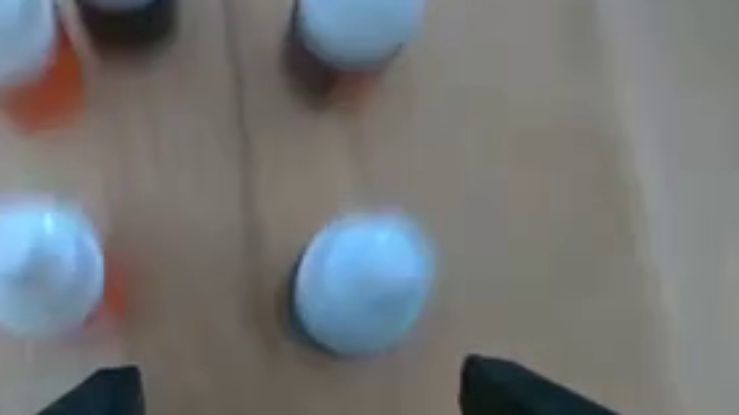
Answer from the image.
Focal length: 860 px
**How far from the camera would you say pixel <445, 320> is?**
Estimated at 5.8 in.

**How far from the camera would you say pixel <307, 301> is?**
Estimated at 4.4 in.

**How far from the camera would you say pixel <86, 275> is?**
Estimated at 4.2 in.

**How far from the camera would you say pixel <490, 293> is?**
Estimated at 5.9 in.

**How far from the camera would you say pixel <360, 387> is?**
Estimated at 5.6 in.

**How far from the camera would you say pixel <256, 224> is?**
Estimated at 5.7 in.

